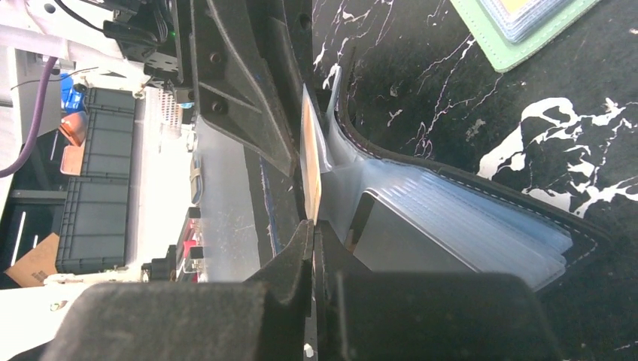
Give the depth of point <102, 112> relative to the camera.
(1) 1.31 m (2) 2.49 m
2
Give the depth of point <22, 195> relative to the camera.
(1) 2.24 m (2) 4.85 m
1
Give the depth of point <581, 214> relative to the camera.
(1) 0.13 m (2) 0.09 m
1
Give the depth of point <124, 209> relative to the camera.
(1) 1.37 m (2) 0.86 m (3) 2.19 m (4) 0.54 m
3
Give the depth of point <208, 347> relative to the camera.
0.03 m
